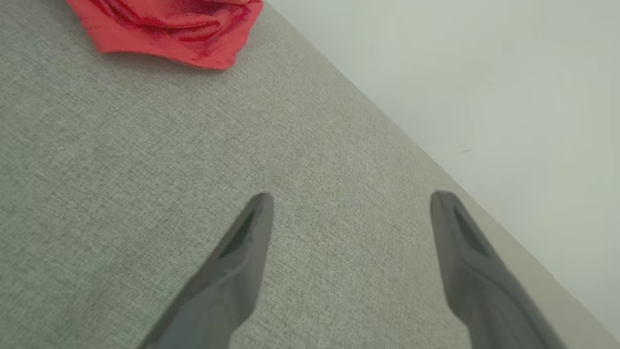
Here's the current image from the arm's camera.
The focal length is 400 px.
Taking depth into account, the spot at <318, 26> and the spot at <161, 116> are 44 cm apart.
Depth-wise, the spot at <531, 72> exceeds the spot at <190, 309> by 50 cm.
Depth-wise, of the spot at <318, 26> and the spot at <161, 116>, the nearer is the spot at <161, 116>.
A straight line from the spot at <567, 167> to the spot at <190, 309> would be 72 cm long.
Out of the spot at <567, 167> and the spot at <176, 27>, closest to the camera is the spot at <176, 27>.
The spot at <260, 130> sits 27 cm from the camera.
